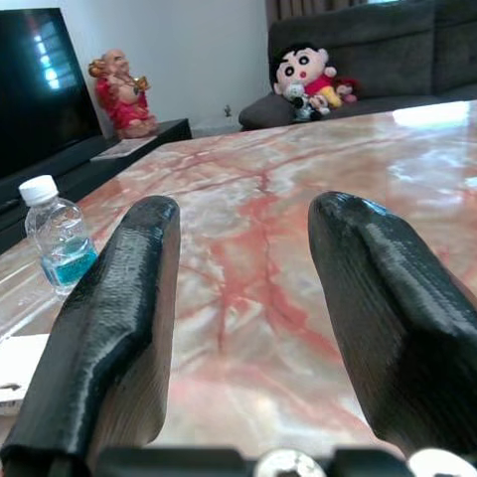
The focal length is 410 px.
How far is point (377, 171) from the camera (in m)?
0.54
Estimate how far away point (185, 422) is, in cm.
25.9
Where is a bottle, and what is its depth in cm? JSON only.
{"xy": [54, 223], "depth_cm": 36.3}
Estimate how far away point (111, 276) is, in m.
0.06
